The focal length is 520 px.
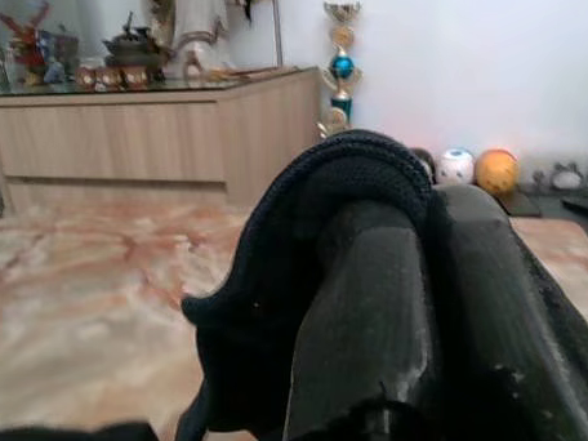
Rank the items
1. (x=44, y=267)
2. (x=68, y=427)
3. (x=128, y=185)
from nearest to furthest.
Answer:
1. (x=68, y=427)
2. (x=44, y=267)
3. (x=128, y=185)

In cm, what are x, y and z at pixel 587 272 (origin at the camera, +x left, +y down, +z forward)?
(-30.8, 5.5, 52.5)

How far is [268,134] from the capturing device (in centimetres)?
117.2

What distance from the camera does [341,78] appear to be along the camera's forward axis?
1.43 meters

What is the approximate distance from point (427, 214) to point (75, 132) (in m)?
1.10

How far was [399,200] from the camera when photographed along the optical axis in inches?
3.32

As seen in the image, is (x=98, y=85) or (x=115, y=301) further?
(x=98, y=85)

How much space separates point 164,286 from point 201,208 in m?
0.27

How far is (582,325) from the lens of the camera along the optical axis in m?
0.06

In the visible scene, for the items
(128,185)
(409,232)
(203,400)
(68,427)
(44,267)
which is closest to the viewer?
(409,232)

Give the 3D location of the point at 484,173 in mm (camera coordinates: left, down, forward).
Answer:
(-489, -121, 1306)

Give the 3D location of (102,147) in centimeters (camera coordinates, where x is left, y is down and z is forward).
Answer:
(37.7, -14.5, 106.4)

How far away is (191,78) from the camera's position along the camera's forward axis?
1.26 metres

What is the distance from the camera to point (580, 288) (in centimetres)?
49.0

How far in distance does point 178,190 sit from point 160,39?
473mm

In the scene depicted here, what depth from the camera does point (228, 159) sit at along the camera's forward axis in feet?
3.32

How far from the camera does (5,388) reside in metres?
0.39

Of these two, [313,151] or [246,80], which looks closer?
[313,151]

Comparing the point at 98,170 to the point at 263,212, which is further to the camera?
the point at 98,170

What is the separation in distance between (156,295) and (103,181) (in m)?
0.65

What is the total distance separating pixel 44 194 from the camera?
1172mm

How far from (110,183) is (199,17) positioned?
467 millimetres

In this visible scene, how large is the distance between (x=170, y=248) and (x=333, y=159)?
579 millimetres
